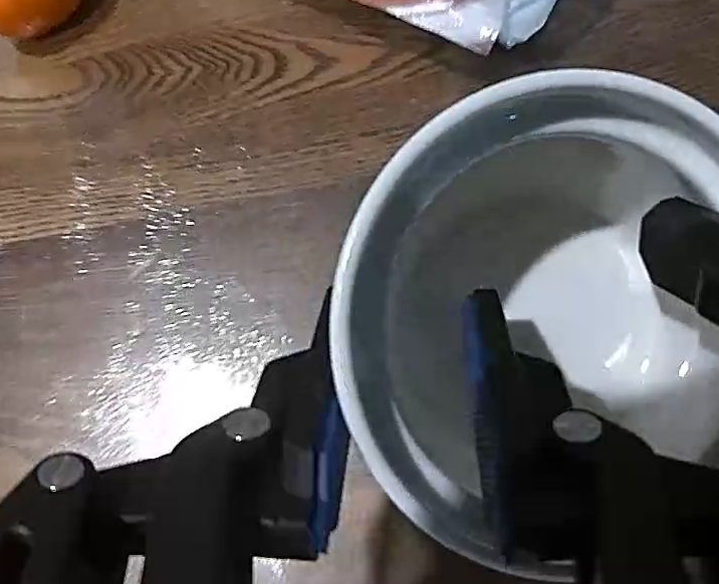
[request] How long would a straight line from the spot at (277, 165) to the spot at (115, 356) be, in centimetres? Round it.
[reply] 8 cm
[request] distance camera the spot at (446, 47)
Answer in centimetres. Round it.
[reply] 21 cm
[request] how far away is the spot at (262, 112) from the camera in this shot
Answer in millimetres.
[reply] 210 mm
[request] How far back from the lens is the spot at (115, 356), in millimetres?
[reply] 188 mm
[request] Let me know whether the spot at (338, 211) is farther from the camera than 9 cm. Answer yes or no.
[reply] yes
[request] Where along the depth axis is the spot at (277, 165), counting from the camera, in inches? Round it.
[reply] 8 in
